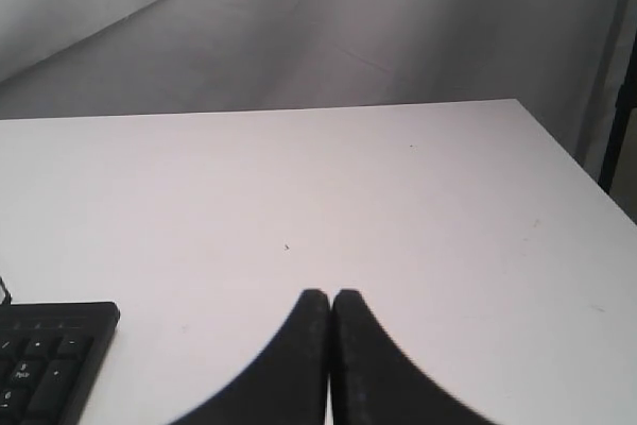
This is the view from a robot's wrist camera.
**What 3D move, in the hand's own frame, puts the fingertips on the keyboard at (33, 384)? Reply in plain English.**
The fingertips will meet the keyboard at (33, 384) after a gripper-frame move of 16.6 centimetres to the left, 12.6 centimetres down and 15.0 centimetres forward.

